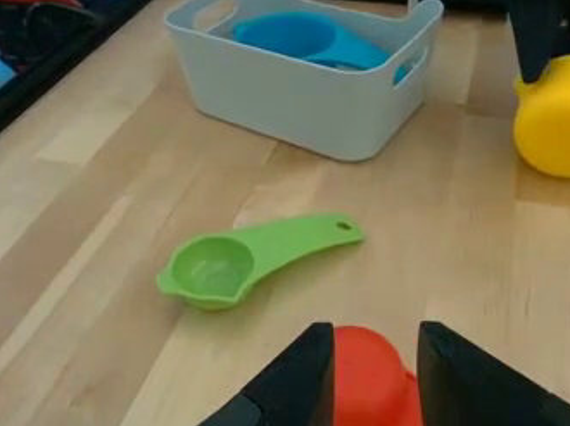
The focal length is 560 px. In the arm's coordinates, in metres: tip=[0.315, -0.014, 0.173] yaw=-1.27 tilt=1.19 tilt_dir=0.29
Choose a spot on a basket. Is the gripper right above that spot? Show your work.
Basket: at (301, 76)
Spot straight below the gripper: below the picture
Offset right in the picture ≈ -0.022 m
Offset up in the picture ≈ 0.299 m
Picture right, in the arm's axes = (cos(yaw), sin(yaw)) = (cos(-1.27), sin(-1.27)) = (0.296, -0.955)
Picture up, in the arm's axes = (-sin(yaw), cos(yaw)) = (0.955, 0.296)
Move = offset right × picture right + offset up × picture up = -0.022 × (0.296, -0.955) + 0.299 × (0.955, 0.296) = (0.279, 0.110) m
Target = tip + move = (0.315, -0.014) + (0.279, 0.110) = (0.594, 0.096) m
Distance to move = √(0.279² + 0.110²) = 0.300 m
Lined up (within 0.02 m)? 0.300 ≥ 0.02, so no
